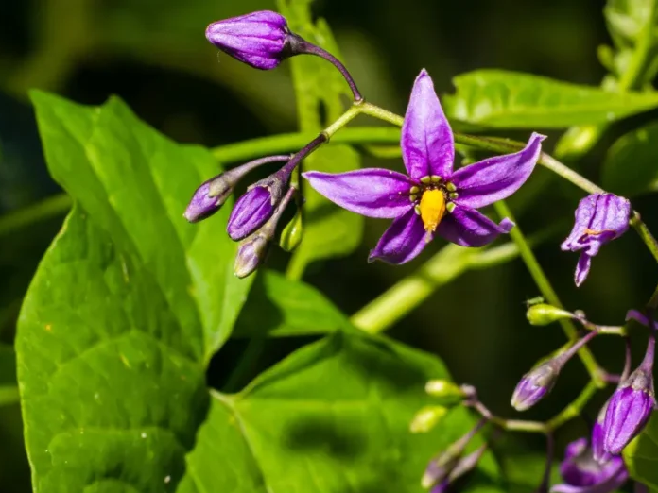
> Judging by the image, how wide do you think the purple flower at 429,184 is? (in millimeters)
15
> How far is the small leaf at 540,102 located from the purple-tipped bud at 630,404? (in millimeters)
28
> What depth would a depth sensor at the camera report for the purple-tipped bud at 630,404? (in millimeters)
110
